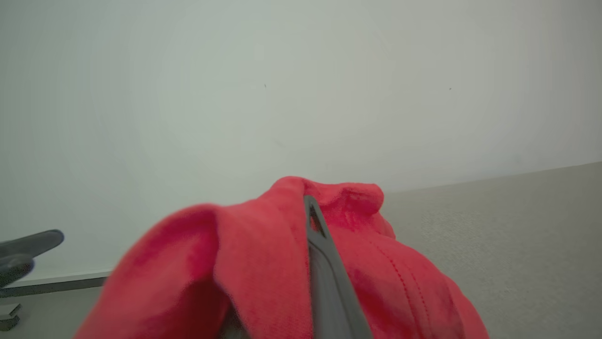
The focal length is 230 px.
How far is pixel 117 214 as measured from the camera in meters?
0.683

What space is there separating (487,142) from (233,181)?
0.842m

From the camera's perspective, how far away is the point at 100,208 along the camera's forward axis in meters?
0.669

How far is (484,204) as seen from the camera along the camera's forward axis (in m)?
0.379

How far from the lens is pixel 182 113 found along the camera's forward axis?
1.974 feet

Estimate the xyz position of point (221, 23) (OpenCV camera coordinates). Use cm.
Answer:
(-18.7, -39.4, 53.7)

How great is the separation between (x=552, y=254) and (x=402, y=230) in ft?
0.579

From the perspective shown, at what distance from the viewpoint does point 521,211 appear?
34.0 cm

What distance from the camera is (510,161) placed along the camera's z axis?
0.781m

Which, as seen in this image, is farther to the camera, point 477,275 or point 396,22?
point 396,22

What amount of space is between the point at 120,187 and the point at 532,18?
1.274 metres

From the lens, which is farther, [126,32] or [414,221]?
[126,32]

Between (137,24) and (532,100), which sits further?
(532,100)

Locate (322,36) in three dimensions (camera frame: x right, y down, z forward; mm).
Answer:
(59, -385, 573)

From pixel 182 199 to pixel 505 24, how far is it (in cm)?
105.8

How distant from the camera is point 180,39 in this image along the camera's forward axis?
538mm

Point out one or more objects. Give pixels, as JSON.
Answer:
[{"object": "fabric", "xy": [263, 263]}]

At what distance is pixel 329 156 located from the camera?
2.298 ft
